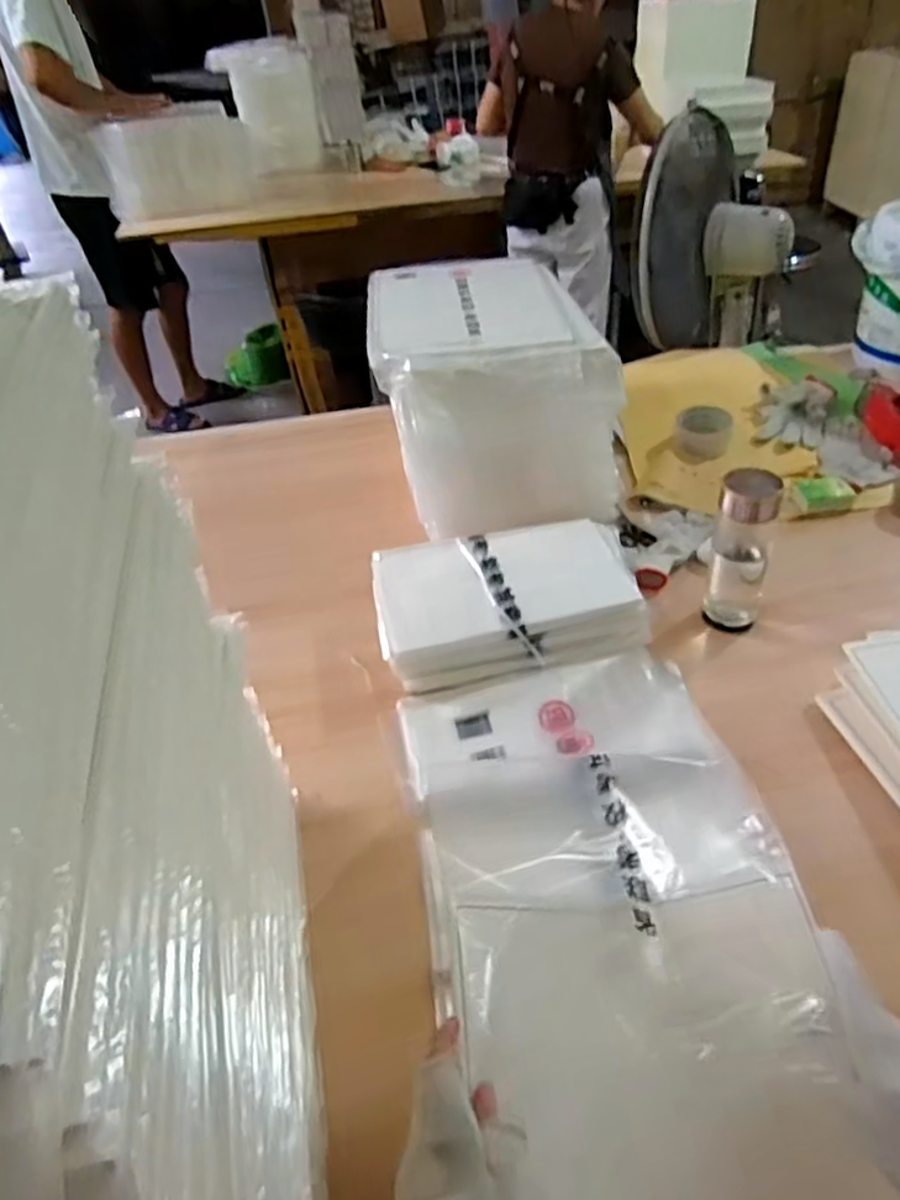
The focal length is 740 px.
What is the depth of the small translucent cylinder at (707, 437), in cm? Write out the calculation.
Opposite edges: (674, 434), (732, 434)
Real size: about 9.3 cm
Size in pixels = 732 - 674 = 58 px
Depth = focal length * real size / size in pixels = 740 * 9.3 / 58 = 118.7 cm
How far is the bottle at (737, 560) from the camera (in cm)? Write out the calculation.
Opposite edges: (756, 468), (723, 631)
Real size: about 19.0 cm
Size in pixels = sqrt((756 - 723)^2 + (631 - 468)^2) = 166 px
Depth = focal length * real size / size in pixels = 740 * 19.0 / 166 = 84.7 cm
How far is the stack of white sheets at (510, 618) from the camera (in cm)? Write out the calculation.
Opposite edges: (377, 630), (638, 584)
Real size: about 32.0 cm
Size in pixels = sqrt((638 - 377)^2 + (630 - 584)^2) = 265 px
Depth = focal length * real size / size in pixels = 740 * 32.0 / 265 = 89.4 cm
